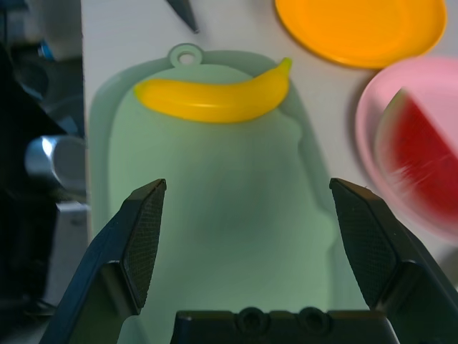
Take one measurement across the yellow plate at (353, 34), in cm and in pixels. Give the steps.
True size ≈ 17.0 cm
Opposite edges: (291, 34), (442, 34)
Apparent size = 442 − 291 = 151 px
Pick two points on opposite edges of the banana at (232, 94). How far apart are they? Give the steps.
True size ≈ 14.8 cm
Opposite edges: (147, 108), (288, 85)
Apparent size = √((288 − 147)² + (108 − 85)²) = 143 px
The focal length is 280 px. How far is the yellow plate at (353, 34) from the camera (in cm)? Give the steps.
Distance = focal length × true size ÷ apparent size = 280 × 17.0 ÷ 151 = 31.5 cm
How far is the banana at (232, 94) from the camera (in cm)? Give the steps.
Distance = focal length × true size ÷ apparent size = 280 × 14.8 ÷ 143 = 29.0 cm
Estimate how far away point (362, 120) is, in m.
0.281
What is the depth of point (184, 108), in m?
0.277
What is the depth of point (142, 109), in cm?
29.6
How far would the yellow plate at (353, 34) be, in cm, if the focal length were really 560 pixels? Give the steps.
Distance = focal length × true size ÷ apparent size = 560 × 17.0 ÷ 151 = 63.0 cm
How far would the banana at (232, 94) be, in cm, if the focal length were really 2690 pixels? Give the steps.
Distance = focal length × true size ÷ apparent size = 2690 × 14.8 ÷ 143 = 278.4 cm
